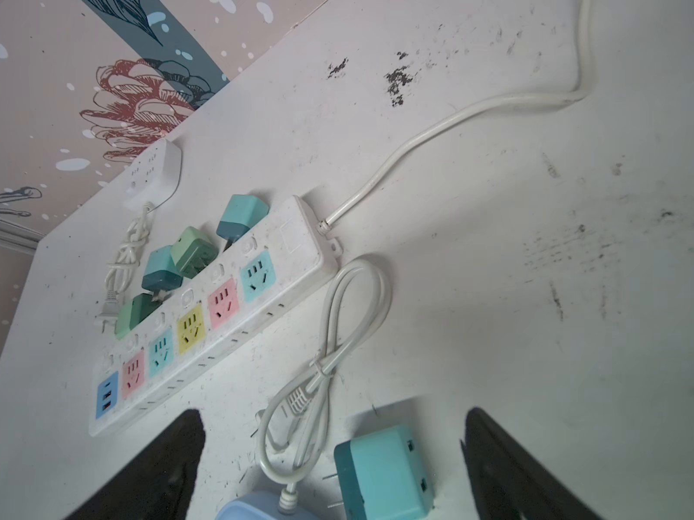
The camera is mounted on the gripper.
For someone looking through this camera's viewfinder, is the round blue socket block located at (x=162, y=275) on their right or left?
left
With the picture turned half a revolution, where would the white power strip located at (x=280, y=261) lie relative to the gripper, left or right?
right
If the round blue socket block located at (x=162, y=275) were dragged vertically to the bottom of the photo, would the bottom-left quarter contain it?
yes
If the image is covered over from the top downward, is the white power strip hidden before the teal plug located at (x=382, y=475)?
yes
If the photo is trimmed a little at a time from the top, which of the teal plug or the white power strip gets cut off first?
the white power strip
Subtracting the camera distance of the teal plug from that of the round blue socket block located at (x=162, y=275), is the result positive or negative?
positive
